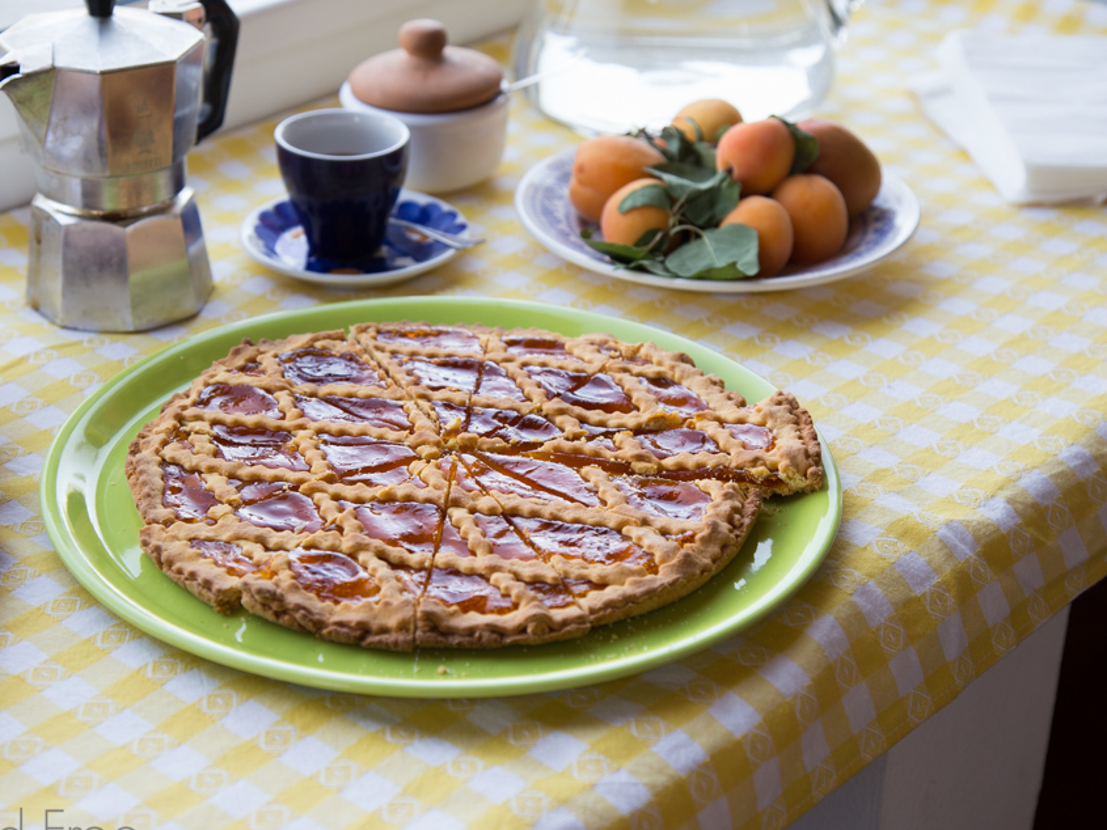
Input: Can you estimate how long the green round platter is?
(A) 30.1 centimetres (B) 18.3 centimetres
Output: (A)
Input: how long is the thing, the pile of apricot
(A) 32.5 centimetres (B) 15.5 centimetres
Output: (B)
